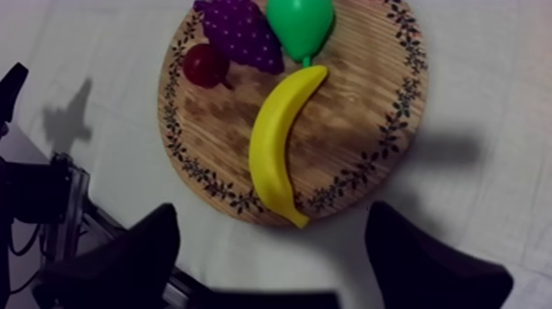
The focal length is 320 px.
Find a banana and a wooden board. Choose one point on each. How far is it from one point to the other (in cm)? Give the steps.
Banana: at (294, 90), depth ~ 28.4 cm
Wooden board: at (351, 136), depth ~ 28.6 cm
Gap across the image ~ 6.6 cm
Depth gap = 28.6 - 28.4 = 0.2 cm
Straight-line distance = sqrt(gap across the image**2 + depth gap**2) = sqrt(6.6**2 + 0.2**2) = 6.6 cm
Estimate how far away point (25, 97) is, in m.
0.56
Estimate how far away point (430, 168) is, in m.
0.27
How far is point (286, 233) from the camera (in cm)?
30.8
